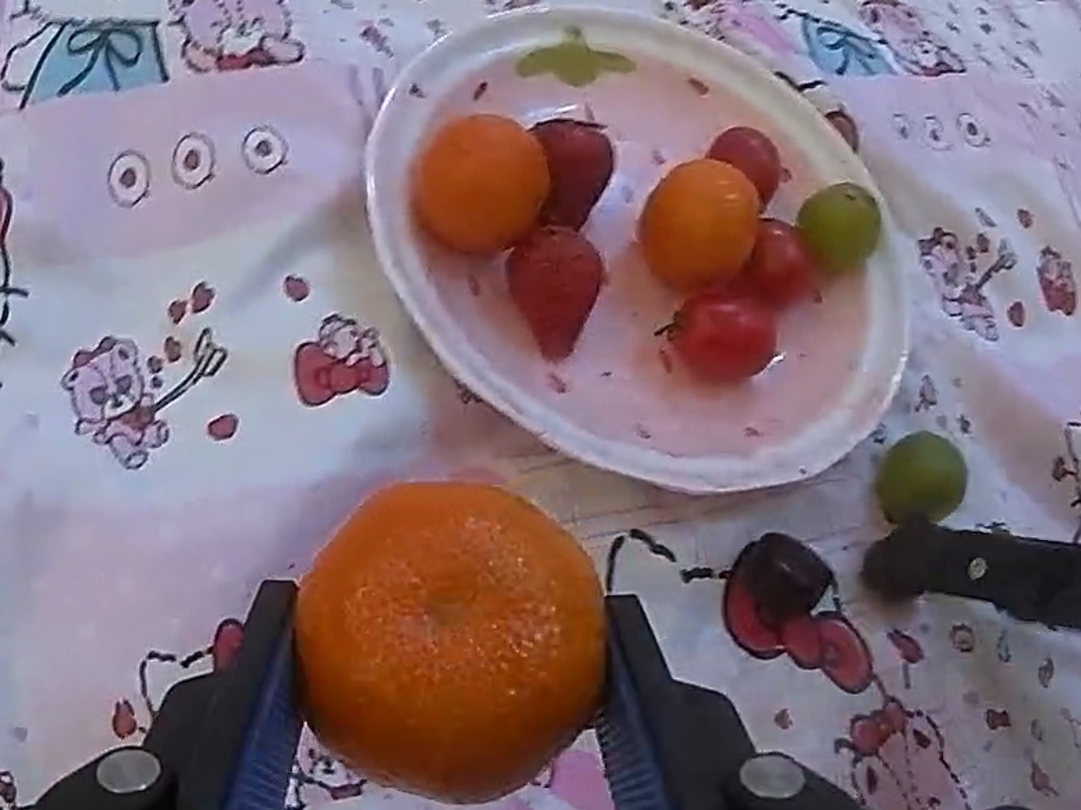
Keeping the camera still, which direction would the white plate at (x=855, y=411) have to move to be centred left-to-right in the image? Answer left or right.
left

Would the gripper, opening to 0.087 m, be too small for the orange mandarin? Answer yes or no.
no

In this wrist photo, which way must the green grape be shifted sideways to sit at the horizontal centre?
left

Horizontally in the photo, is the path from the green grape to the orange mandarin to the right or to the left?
left

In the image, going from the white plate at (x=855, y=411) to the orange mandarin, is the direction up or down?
down

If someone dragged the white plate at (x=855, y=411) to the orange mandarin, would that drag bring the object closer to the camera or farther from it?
closer

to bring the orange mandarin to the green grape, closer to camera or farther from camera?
farther

